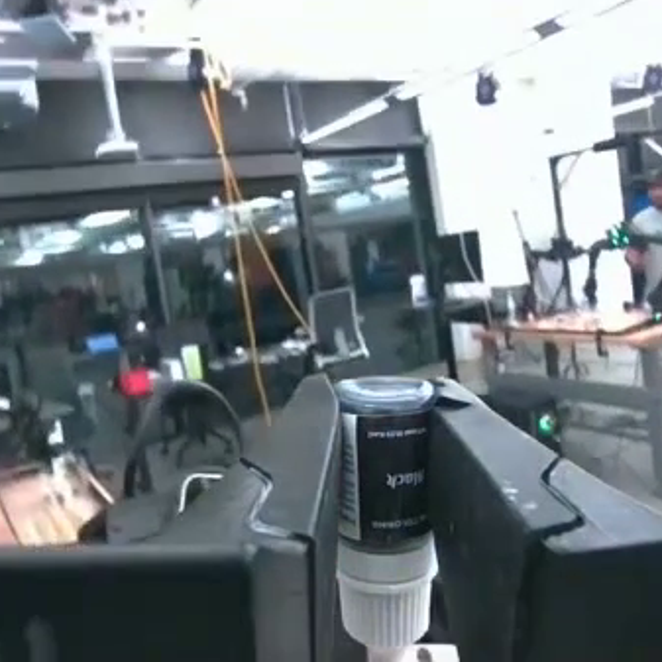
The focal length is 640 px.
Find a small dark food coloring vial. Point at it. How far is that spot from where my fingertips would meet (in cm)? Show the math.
Where the fingertips would meet: at (393, 411), depth ≈ 10.9 cm
Small dark food coloring vial: at (384, 403), depth ≈ 9.5 cm
Ahead = object depth − fingertip depth = 9.5 − 10.9 = -1.4 cm
Right of the fingertips ≈ -0.3 cm
Down from the fingertips ≈ -0.4 cm
Distance = √(ahead² + right² + down²) = √((-1.4)² + (-0.3)² + (-0.4)²) = 1.5 cm
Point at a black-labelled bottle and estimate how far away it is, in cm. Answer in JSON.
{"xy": [387, 564], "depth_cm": 9.7}
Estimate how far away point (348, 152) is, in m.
5.391
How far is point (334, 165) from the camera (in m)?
5.330
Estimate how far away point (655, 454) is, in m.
3.190
